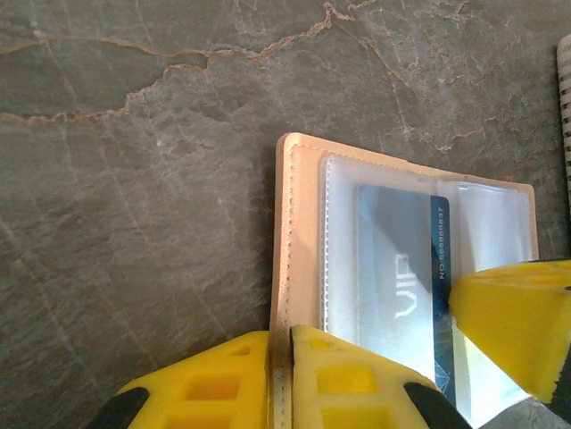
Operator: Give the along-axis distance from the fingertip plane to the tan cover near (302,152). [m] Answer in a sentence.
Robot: Moving straight along its axis, the tool tip reaches the level of the tan cover near (302,152) after 0.031 m.
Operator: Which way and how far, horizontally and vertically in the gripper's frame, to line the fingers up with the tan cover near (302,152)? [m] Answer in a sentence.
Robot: In the end effector's frame, pointing the fingers straight at the tan cover near (302,152) calls for a shift of 0.004 m to the right and 0.044 m up.
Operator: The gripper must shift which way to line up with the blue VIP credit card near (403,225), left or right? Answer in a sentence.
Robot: The lateral correction needed for the blue VIP credit card near (403,225) is to the right.
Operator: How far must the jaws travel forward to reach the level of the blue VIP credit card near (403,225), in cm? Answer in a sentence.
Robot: In the gripper's forward direction, the gap from the tips to the blue VIP credit card near (403,225) measures 3.9 cm.
